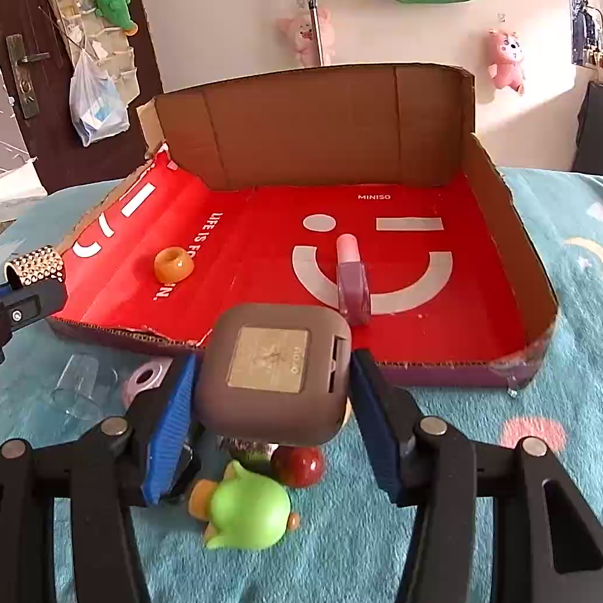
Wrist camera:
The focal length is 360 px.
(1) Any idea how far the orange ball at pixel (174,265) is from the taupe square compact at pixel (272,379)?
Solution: 22 cm
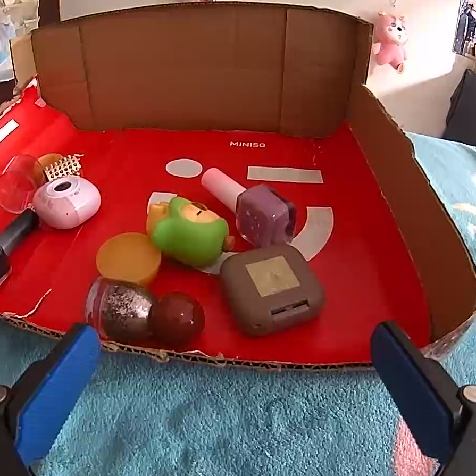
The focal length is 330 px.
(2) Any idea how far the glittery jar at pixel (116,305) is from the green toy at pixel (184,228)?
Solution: 5 cm
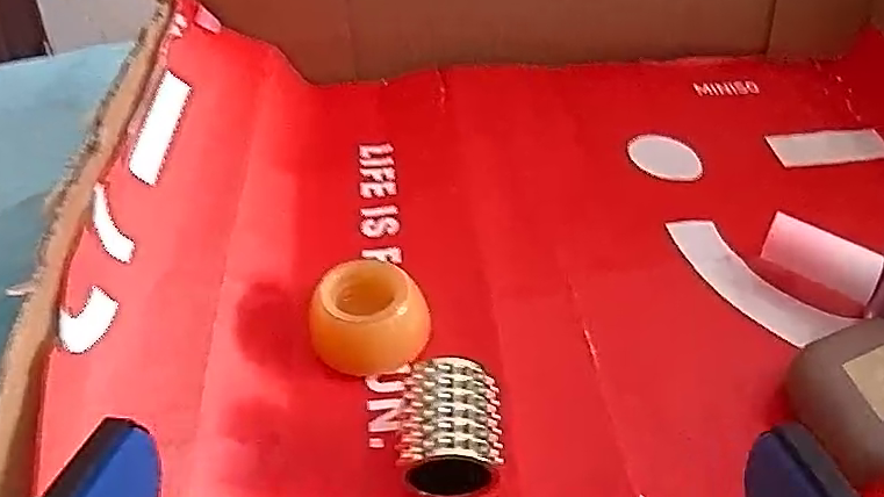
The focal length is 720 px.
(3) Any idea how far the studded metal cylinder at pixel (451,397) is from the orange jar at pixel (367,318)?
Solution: 4 cm
